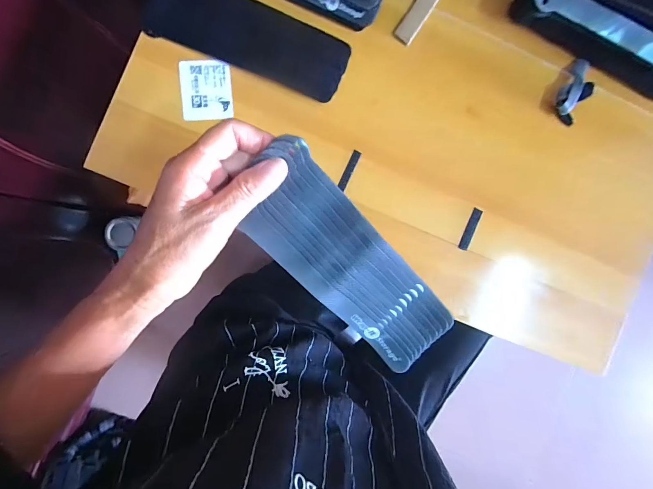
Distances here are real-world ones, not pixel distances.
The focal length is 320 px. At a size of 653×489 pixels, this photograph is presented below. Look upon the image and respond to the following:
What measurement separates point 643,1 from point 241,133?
0.43m

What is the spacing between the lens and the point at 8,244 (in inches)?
20.85

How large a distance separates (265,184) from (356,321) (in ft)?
0.43

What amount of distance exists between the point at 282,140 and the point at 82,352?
181 mm

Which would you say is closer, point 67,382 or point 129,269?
point 129,269

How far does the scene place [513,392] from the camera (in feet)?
4.05

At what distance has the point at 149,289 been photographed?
7.37 inches

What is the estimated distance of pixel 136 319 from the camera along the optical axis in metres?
0.20

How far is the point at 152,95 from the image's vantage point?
0.32 meters

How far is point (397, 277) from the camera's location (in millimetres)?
253

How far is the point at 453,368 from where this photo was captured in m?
0.43

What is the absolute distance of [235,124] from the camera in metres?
0.20

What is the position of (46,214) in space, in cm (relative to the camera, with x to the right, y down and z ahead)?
(-48.4, -5.3, 55.7)

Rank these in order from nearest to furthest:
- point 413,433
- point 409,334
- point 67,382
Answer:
1. point 67,382
2. point 409,334
3. point 413,433

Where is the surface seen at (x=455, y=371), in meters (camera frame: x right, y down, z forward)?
(0.173, 0.170, 0.433)

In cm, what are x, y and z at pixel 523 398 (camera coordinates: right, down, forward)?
(72.6, 56.8, 118.9)

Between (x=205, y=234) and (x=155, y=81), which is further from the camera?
(x=155, y=81)

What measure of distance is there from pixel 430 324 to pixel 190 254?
0.19 m

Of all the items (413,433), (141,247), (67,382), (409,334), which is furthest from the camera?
(413,433)

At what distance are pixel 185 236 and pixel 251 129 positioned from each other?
0.08 m

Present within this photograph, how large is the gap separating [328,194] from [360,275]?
2.62 inches

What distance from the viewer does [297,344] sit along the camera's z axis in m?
0.35

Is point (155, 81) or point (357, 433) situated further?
point (155, 81)
